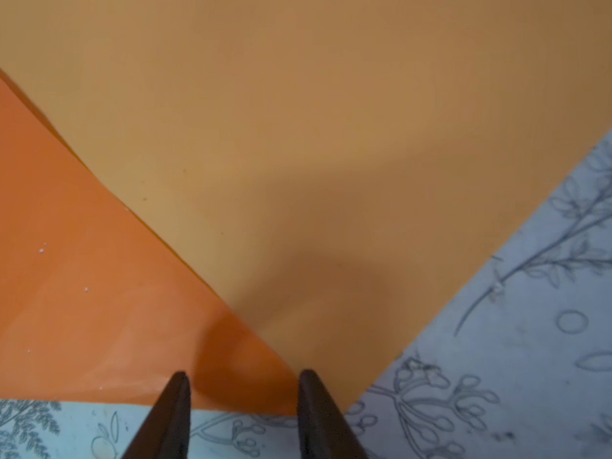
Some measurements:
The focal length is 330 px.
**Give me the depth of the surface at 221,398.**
Around 10.4 centimetres.

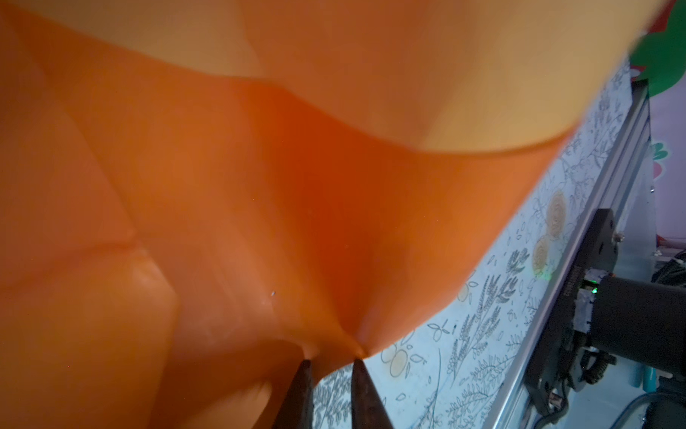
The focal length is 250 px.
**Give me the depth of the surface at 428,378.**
Around 13.8 centimetres.

